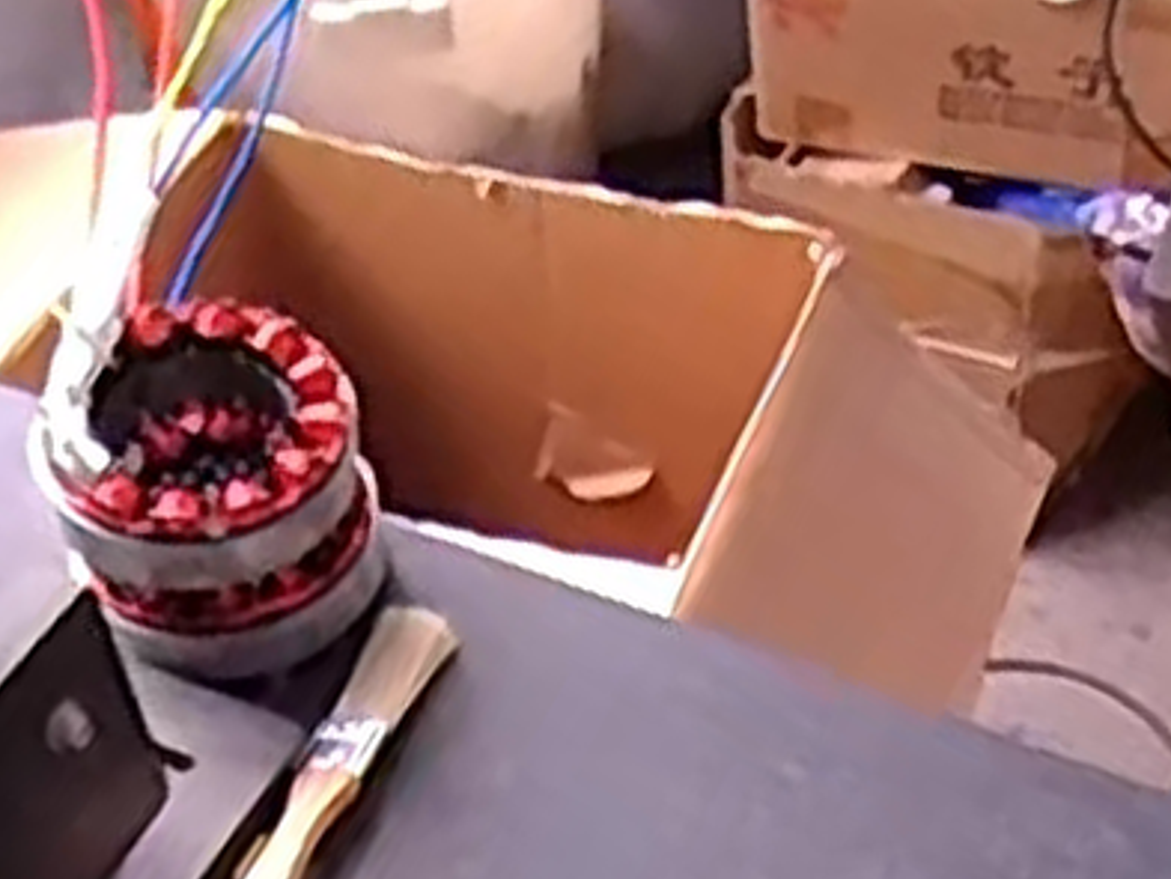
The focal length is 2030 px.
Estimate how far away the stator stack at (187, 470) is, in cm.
60.8
